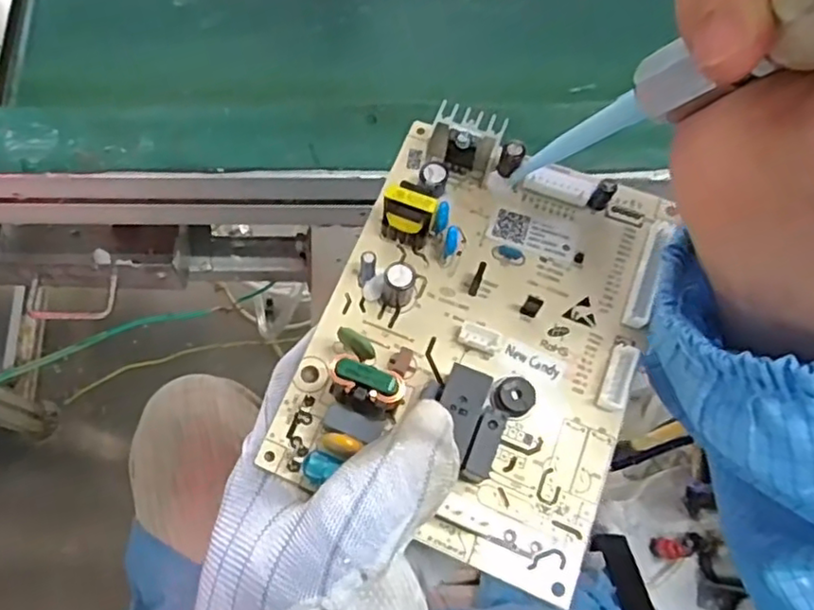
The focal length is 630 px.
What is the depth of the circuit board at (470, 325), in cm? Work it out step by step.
Edge pixels: (594, 175), (422, 544)
Physical span ≈ 13.1 cm
Apparent span = √((594 - 422)² + (544 - 175)²) = 407 px
Distance = focal length · physical span / apparent span = 630 · 13.1 / 407 = 20.3 cm
